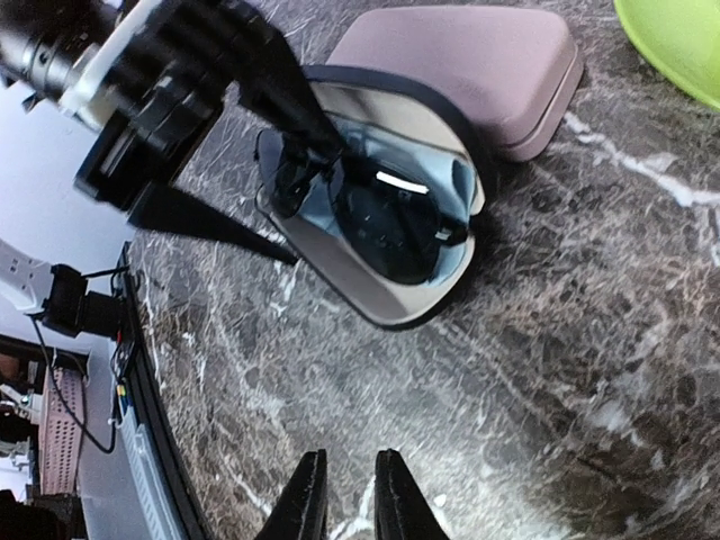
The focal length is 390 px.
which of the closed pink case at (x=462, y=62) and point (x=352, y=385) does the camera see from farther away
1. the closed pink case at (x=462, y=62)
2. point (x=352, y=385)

2

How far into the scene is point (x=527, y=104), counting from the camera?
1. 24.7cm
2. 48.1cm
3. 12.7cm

3

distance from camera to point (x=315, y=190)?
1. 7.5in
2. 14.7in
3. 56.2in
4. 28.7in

1

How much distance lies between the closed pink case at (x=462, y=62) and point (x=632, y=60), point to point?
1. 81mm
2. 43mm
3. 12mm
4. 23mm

1

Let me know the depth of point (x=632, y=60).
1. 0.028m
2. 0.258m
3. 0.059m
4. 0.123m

4

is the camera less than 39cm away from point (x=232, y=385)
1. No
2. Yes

2

